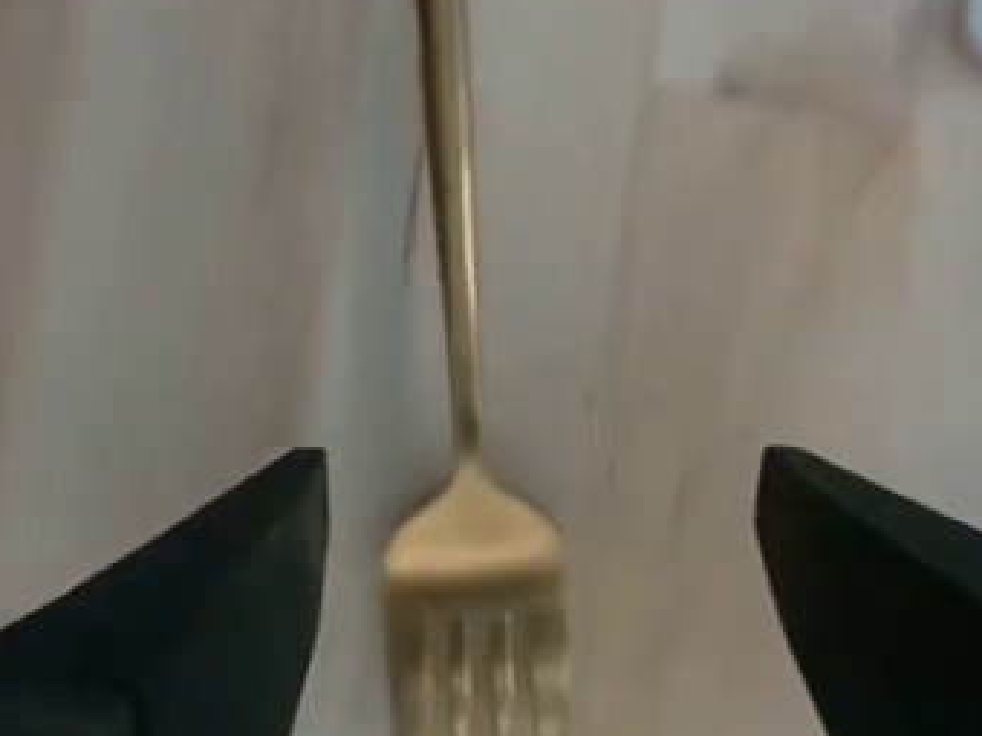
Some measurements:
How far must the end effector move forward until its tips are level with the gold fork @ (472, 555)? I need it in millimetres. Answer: ~19 millimetres
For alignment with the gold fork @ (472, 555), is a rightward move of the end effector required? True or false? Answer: false
